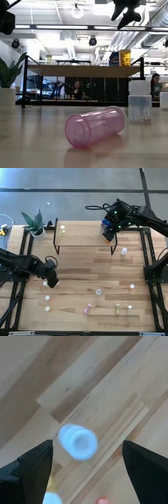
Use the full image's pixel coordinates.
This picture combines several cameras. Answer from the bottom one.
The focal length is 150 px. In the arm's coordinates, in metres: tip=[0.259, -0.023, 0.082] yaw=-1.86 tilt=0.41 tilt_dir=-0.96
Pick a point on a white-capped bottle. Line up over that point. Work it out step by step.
White-capped bottle: at (78, 442)
Where the gripper would land: (78, 440)
Offset right in the image ≈ 0.001 m
Offset up in the image ≈ -0.002 m
Image right, in the arm's axes = (cos(yaw), sin(yaw)) = (cos(-1.86), sin(-1.86)) = (-0.285, -0.958)
Image up, in the arm's axes = (-sin(yaw), cos(yaw)) = (0.958, -0.285)
Move = offset right * image right + offset up * image up = 0.001 * (-0.285, -0.958) + (-0.002) * (0.958, -0.285) = (-0.002, 0.000) m
Goal = tip + move = (0.259, -0.023) + (-0.002, 0.000) = (0.257, -0.023) m
Length of the move = sqrt((-0.002)^2 + 0.000^2) = 0.002 m
Lined up before moving (within 0.02 m)? 0.002 < 0.02, so yes
